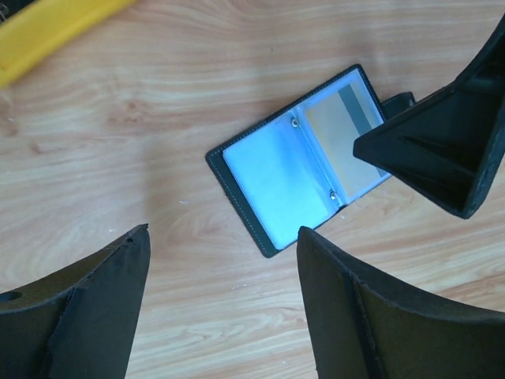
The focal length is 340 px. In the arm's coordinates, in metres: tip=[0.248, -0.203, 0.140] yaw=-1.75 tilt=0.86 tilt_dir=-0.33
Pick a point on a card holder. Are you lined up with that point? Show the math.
Card holder: pixel (292, 175)
Going straight down, the gripper lands at: (192, 207)
Gap right in the image ≈ 0.081 m
Gap up in the image ≈ 0.027 m
Image right, in the arm's axes = (cos(yaw), sin(yaw)) = (cos(-1.75), sin(-1.75)) = (-0.178, -0.984)
Image up, in the arm's axes = (-sin(yaw), cos(yaw)) = (0.984, -0.178)
Move = gap right × image right + gap up × image up = 0.081 × (-0.178, -0.984) + 0.027 × (0.984, -0.178) = (0.012, -0.085) m
Target = tip + move = (0.248, -0.203) + (0.012, -0.085) = (0.260, -0.288) m
Distance to move = √(0.012² + (-0.085)²) = 0.086 m
Lined up (within 0.02 m)? 0.086 ≥ 0.02, so no
